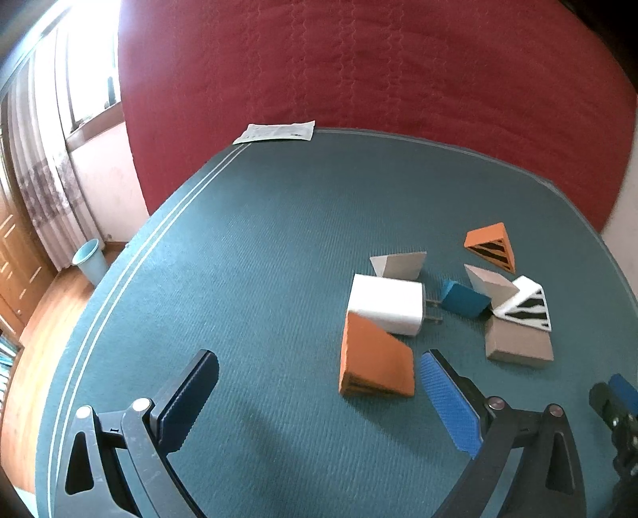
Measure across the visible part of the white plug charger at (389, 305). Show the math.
Physical size ≈ 4.6 cm
Endpoints: (348, 300), (424, 310)
Size in the image = √((424 - 348)² + (310 - 300)²) = 77 px
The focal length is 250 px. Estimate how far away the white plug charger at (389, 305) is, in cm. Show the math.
Depth = focal length × physical size / size in the image = 250 × 4.6 / 77 = 14.9 cm
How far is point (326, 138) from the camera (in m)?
0.420
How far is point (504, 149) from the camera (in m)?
0.414
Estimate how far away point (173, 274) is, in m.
0.189
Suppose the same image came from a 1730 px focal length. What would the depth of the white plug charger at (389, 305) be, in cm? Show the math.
Depth = focal length × physical size / size in the image = 1730 × 4.6 / 77 = 103.4 cm
